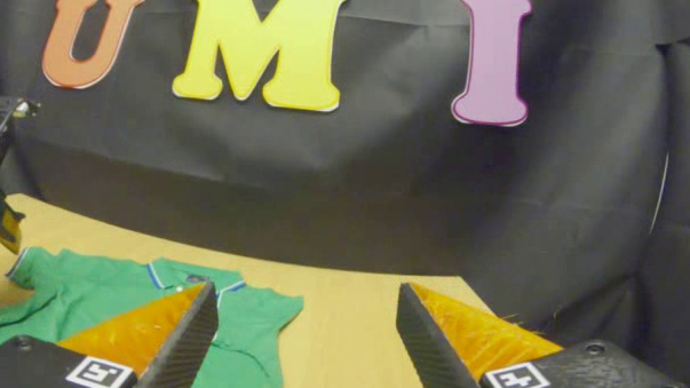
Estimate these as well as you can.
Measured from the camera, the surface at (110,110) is 66.7 cm away.
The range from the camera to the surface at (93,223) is 69.7 cm.
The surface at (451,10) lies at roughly 62.1 cm from the camera.
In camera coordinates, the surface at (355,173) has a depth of 67.2 cm.
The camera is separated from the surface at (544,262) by 65.8 cm.
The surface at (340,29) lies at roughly 64.4 cm from the camera.
